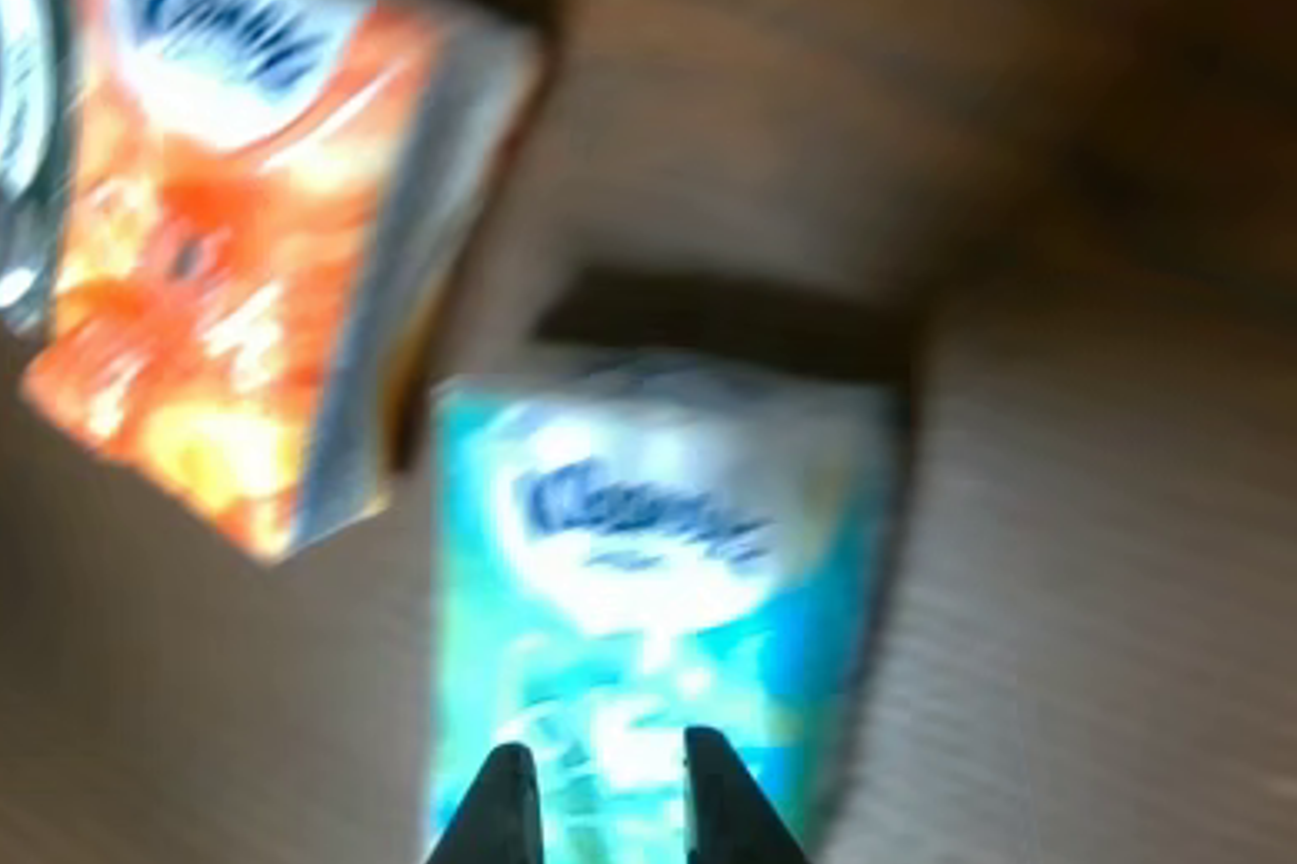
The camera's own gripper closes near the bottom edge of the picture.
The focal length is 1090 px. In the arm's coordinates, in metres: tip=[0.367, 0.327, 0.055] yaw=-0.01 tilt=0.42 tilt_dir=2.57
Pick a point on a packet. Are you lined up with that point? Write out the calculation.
Packet: at (668, 485)
Going straight down, the gripper lands at: (677, 688)
Error right in the picture ≈ -0.001 m
Error up in the picture ≈ 0.023 m
Picture right, in the arm's axes = (cos(yaw), sin(yaw)) = (cos(-0.01), sin(-0.01)) = (1.000, -0.010)
Picture up, in the arm's axes = (-sin(yaw), cos(yaw)) = (0.010, 1.000)
Move = error right × picture right + error up × picture up = -0.001 × (1.000, -0.010) + 0.023 × (0.010, 1.000) = (-0.001, 0.023) m
New position = tip + move = (0.367, 0.327) + (-0.001, 0.023) = (0.366, 0.350) m
Distance to move = √((-0.001)² + 0.023²) = 0.023 m
Lined up (within 0.02 m)? 0.023 ≥ 0.02, so no
